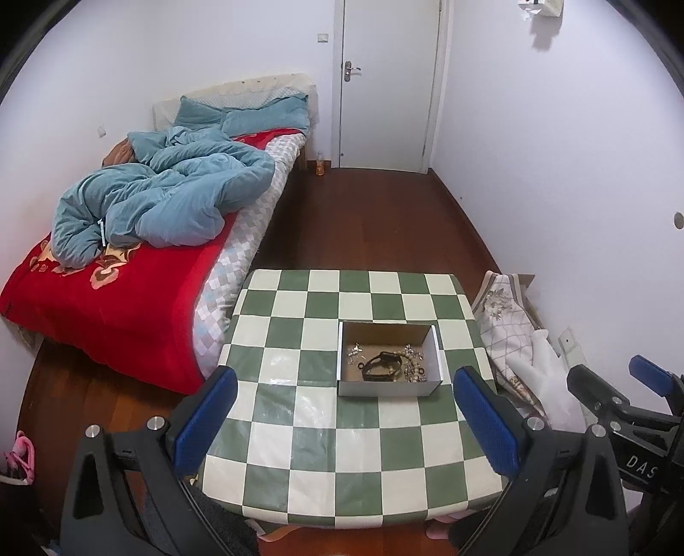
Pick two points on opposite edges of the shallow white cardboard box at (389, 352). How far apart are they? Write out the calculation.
True size ≈ 14.0 cm
Endpoints: (389, 323), (389, 397)
Size in pixels = 397 − 323 = 74 px
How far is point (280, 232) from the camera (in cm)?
156.6
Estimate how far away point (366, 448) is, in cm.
39.1
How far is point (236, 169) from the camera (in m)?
0.657
